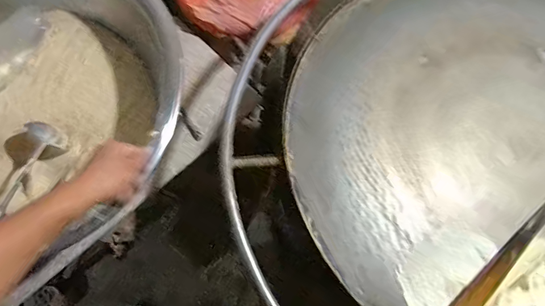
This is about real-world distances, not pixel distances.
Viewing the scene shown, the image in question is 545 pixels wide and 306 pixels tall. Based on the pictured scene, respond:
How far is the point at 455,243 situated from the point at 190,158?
1.503 feet

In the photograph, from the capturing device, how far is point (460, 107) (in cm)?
65.6

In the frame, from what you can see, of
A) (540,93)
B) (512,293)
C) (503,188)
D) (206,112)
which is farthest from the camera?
(206,112)

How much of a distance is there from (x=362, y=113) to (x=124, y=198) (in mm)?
360

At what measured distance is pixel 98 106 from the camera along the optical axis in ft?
2.516

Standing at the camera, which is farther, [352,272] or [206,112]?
[206,112]

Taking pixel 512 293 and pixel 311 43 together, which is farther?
pixel 311 43

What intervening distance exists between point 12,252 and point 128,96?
1.472ft

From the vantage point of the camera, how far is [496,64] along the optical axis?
0.692 metres

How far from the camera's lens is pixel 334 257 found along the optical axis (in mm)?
539

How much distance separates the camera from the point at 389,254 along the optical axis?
1.809 ft

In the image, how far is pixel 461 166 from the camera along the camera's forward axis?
62.0 centimetres

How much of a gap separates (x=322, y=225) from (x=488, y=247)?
20.6 centimetres

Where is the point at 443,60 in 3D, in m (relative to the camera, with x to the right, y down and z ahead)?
(0.247, -0.137, 0.677)

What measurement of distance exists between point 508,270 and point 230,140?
1.254ft

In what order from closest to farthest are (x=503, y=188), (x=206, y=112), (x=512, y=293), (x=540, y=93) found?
(x=512, y=293) → (x=503, y=188) → (x=540, y=93) → (x=206, y=112)

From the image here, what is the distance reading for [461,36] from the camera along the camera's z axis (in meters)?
0.699

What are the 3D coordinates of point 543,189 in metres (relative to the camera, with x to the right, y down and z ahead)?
(0.348, 0.050, 0.613)

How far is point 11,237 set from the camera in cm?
37.0

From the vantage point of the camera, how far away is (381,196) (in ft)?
1.919

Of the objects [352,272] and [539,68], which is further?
[539,68]

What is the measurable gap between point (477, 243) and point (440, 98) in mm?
214

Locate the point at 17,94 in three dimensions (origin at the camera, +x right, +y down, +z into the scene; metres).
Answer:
(-0.508, -0.117, 0.746)
